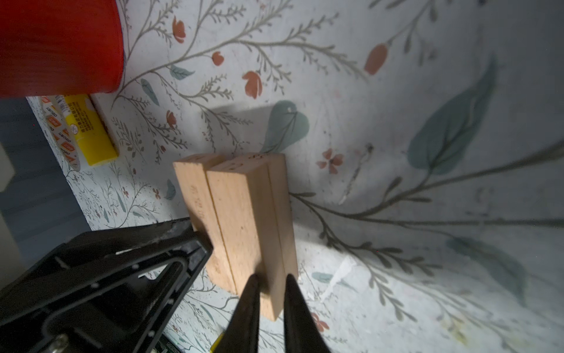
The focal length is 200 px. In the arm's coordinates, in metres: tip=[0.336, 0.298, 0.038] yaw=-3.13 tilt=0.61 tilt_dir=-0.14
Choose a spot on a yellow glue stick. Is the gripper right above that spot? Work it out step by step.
Yellow glue stick: pixel (77, 108)
Going straight down, the gripper lands at: (272, 281)
Error right in the image: about -0.230 m
Error up in the image: about 0.065 m
Image right, in the arm's axes = (cos(yaw), sin(yaw)) = (cos(-3.13), sin(-3.13)) = (-1.000, -0.012)
Image up, in the arm's axes = (-sin(yaw), cos(yaw)) = (0.012, -1.000)
Move = error right * image right + error up * image up = -0.230 * (-1.000, -0.012) + 0.065 * (0.012, -1.000) = (0.231, -0.062) m
Target = tip + move = (0.336, 0.298) + (0.231, -0.062) = (0.567, 0.236) m
Distance to move = sqrt(0.231^2 + (-0.062)^2) = 0.239 m
Lined up (within 0.02 m)? 0.239 >= 0.02, so no
